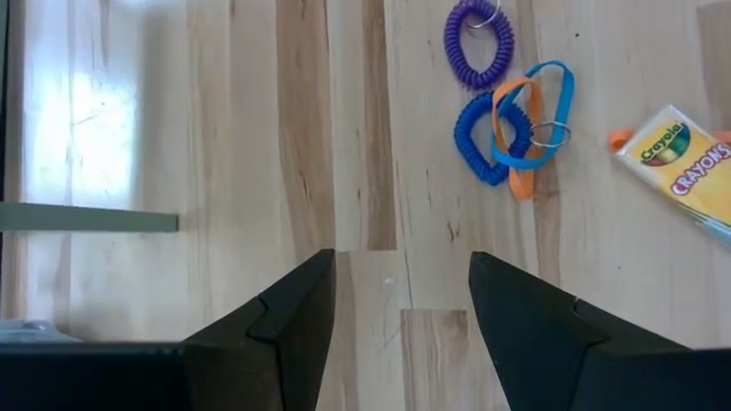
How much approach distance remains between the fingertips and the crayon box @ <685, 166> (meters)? Looks like 0.093 meters.
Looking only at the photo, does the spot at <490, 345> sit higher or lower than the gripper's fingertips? The spot at <490, 345> is lower in the photo.
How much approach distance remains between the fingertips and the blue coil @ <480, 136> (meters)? Looks like 0.146 meters.
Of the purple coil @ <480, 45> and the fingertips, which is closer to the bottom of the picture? The fingertips are nearer the bottom of the picture than the purple coil @ <480, 45>.
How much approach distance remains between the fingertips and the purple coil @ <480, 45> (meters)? Looks like 0.169 meters.
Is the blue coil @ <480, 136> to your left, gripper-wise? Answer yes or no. no
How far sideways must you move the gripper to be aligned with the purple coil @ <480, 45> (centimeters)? It's 6.3 centimeters to the right.
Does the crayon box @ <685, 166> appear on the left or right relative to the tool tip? Right, judging by the image.
